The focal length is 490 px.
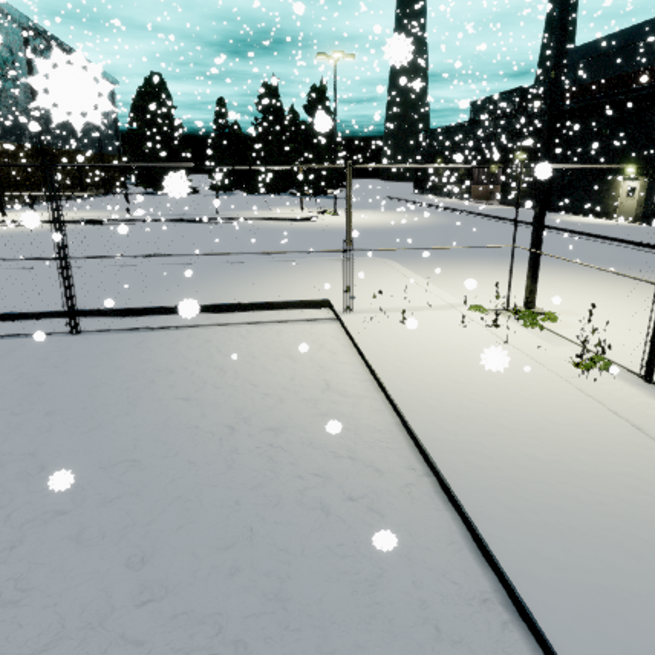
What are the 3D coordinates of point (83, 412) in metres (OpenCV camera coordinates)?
(-3.06, 1.06, 6.29)

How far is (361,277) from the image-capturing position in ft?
40.2

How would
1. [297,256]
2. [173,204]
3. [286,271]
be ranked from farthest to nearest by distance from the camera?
1. [173,204]
2. [297,256]
3. [286,271]

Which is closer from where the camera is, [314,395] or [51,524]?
[51,524]

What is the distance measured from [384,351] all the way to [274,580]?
15.1 feet

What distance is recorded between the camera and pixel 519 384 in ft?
21.6

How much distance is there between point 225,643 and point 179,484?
73.1 inches

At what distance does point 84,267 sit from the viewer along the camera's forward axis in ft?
48.6

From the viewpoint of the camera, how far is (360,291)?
38.5 feet

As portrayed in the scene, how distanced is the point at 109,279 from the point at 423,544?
459 inches

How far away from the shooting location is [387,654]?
10.3 ft

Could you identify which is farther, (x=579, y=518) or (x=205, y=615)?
(x=579, y=518)

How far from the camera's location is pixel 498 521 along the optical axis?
4.06 metres

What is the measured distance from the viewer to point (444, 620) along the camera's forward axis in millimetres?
3347

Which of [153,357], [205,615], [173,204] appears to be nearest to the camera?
[205,615]

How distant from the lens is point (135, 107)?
7658cm

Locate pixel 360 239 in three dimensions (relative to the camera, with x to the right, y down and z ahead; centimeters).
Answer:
(156, -412, 2258)

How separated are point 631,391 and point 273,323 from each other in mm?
6219

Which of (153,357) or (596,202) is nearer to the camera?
(153,357)

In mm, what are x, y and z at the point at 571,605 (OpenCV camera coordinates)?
(1630, 1844, 3275)

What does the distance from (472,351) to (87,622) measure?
6.14 metres

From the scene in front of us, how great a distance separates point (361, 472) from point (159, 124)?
6716 centimetres

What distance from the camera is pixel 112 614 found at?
346cm
